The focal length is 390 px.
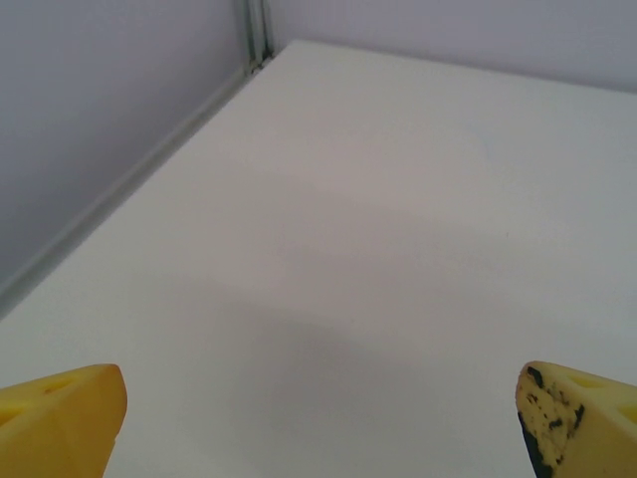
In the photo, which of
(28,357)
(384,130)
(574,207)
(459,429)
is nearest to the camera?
(459,429)

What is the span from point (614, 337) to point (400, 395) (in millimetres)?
131

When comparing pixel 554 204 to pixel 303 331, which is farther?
pixel 554 204

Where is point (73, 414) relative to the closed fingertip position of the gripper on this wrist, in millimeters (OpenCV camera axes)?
(-51, 1, -14)

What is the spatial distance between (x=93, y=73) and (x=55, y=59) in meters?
0.033

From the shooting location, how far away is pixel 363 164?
1.084 ft

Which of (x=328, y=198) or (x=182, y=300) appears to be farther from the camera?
(x=328, y=198)

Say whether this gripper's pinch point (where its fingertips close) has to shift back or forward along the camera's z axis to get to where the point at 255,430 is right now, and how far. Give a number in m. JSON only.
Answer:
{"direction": "forward", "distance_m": 0.106}

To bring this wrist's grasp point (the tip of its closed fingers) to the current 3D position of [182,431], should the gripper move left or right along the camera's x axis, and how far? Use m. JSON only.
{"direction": "left", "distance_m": 0.070}

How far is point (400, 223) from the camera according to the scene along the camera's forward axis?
287mm

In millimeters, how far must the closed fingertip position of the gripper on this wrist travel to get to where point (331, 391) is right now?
127

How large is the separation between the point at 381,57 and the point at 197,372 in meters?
0.396

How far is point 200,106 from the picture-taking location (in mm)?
445

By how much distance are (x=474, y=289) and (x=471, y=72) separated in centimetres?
28.5

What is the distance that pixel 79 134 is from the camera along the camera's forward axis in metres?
0.322

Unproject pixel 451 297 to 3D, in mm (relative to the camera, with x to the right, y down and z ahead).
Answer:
(86, 37, 245)

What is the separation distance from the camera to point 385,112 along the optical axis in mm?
380

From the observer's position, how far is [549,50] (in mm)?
388

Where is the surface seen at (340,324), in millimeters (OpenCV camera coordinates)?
(16, 51, 236)

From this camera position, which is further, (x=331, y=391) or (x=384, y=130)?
(x=384, y=130)

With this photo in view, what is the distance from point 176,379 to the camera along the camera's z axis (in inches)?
8.58

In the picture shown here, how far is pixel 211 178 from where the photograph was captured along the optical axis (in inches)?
12.88

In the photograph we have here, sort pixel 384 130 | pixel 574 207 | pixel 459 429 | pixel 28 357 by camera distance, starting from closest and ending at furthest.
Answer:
pixel 459 429 < pixel 28 357 < pixel 574 207 < pixel 384 130

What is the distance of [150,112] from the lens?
38.7 centimetres

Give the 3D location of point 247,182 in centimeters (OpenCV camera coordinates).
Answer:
(-5.6, -4.6, 32.2)

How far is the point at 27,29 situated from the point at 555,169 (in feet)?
1.338

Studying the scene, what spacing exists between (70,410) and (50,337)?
0.199 metres
